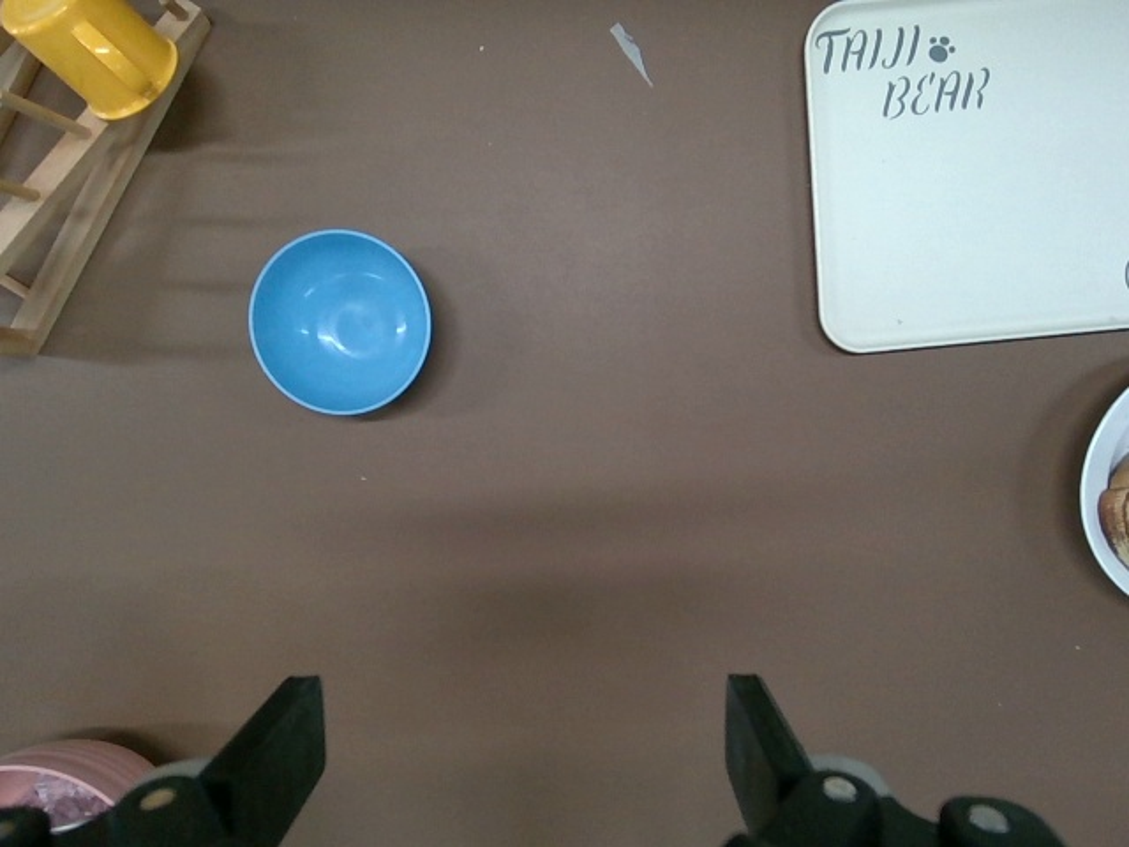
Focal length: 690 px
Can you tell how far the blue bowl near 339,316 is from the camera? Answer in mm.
537
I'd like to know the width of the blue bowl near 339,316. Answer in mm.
131
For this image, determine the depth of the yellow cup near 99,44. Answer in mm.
431
